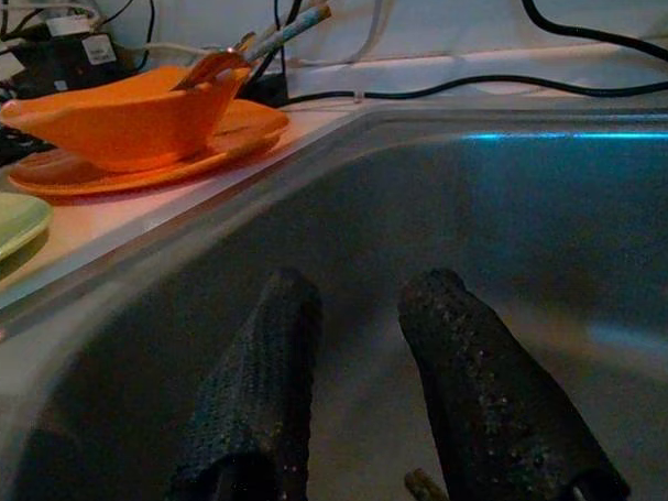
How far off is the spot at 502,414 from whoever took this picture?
6.0 centimetres from the camera.
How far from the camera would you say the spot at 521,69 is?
About 35.5 centimetres.
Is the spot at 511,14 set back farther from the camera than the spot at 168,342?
yes
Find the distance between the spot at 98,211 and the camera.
27.5 centimetres.
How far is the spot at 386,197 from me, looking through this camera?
Maybe 31.7 centimetres.
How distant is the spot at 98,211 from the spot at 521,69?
Roughly 33.3 centimetres.
